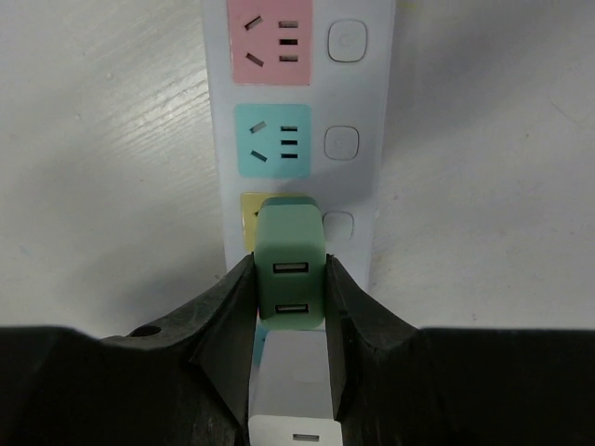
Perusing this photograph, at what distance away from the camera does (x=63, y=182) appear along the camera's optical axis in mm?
214

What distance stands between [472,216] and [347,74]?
11.4 cm

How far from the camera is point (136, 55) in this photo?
0.593 ft

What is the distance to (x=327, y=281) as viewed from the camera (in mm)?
132

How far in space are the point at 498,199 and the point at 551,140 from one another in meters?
0.039

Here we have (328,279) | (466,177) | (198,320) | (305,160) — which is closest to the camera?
(198,320)

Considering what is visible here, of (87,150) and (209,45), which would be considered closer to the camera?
(209,45)

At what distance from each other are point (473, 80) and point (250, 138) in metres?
0.112

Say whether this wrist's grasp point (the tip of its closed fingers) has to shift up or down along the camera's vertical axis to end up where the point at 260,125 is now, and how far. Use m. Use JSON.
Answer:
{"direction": "up", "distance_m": 0.060}

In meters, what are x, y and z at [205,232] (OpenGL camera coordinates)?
(-0.060, -0.007, -0.223)

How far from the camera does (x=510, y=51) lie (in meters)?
0.171

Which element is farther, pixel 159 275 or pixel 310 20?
pixel 159 275

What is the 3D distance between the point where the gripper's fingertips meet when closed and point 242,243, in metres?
0.048

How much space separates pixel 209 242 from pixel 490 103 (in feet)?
0.570

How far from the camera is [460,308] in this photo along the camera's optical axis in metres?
0.237

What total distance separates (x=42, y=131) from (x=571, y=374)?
0.248 metres

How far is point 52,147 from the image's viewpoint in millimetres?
205

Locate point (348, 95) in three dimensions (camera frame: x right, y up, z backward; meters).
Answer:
(0.018, 0.053, -0.154)

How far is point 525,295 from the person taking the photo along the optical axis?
23.0 centimetres

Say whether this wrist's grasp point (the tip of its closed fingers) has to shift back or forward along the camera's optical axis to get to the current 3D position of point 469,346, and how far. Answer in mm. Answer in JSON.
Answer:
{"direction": "back", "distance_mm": 115}

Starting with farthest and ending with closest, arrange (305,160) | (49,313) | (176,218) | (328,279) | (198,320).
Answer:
1. (49,313)
2. (176,218)
3. (305,160)
4. (328,279)
5. (198,320)

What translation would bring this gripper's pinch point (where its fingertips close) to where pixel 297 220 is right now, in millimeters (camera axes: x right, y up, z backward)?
(2, 19, -2)

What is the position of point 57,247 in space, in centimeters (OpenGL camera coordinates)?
(-16.1, -1.7, -23.4)

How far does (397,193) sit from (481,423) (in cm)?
18.1

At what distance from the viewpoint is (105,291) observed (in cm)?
24.8

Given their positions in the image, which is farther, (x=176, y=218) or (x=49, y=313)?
(x=49, y=313)

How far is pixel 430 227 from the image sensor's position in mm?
213
